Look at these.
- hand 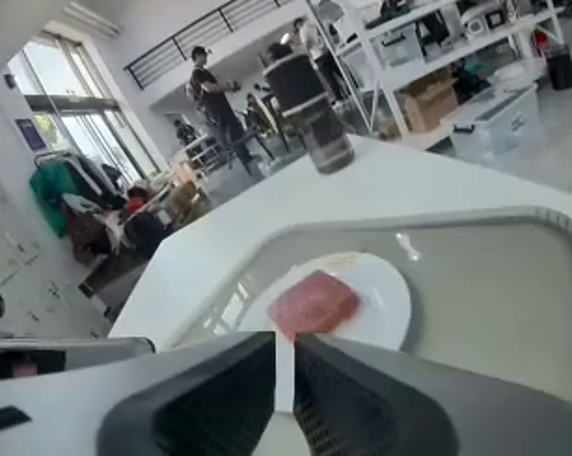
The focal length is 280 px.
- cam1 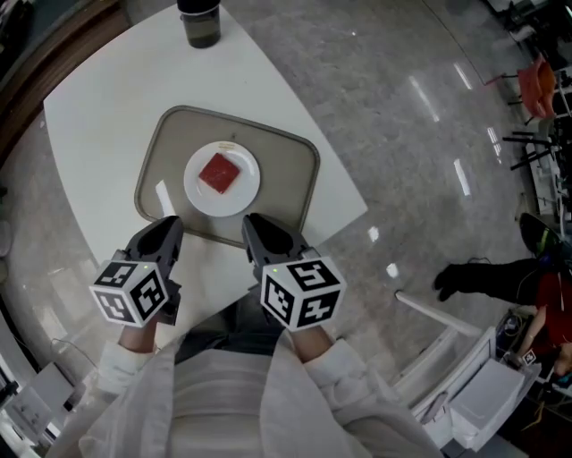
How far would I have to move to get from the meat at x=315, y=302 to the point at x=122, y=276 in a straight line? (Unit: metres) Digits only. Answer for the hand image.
3.01
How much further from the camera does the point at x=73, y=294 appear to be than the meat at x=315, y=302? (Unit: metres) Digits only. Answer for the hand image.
1.82
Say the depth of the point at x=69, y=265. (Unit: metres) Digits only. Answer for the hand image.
2.55
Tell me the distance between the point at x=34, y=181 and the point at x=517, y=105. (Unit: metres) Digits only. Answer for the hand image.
4.33
